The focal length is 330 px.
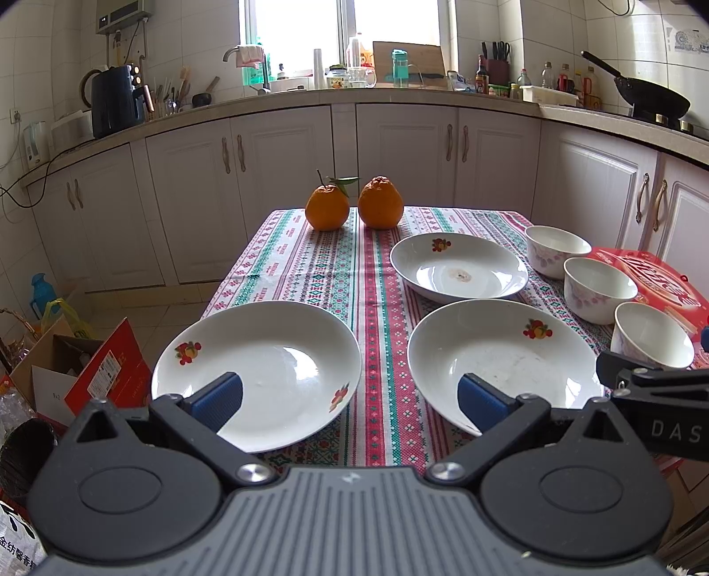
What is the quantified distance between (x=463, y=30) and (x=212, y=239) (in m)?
1.627

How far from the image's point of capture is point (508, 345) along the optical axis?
30.5cm

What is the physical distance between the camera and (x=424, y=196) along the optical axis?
122.5cm

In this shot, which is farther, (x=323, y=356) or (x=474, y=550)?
(x=323, y=356)

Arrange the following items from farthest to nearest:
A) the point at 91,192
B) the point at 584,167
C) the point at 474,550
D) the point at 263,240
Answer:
1. the point at 91,192
2. the point at 584,167
3. the point at 263,240
4. the point at 474,550

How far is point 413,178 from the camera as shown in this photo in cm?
118.6

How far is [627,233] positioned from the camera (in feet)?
2.269

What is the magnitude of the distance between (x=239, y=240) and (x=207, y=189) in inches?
9.85

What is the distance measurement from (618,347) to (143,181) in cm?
150.3

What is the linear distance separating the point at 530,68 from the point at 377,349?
157.3cm

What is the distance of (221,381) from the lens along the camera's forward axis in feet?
0.389

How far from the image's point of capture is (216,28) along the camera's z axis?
114.0cm

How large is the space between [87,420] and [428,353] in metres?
0.261

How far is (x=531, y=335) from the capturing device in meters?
0.304

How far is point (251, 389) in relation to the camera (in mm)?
272

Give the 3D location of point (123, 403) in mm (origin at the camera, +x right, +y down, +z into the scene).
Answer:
(-598, 278, 685)

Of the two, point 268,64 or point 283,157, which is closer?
point 283,157

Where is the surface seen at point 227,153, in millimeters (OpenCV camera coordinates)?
(-460, -539, 1088)

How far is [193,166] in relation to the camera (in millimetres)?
1099

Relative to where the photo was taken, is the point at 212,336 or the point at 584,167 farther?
the point at 584,167

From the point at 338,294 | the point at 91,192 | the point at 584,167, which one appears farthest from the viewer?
the point at 91,192

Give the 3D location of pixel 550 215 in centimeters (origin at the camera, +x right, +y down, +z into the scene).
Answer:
(80.0, -33.2, 112.0)

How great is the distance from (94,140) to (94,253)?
1.820 ft
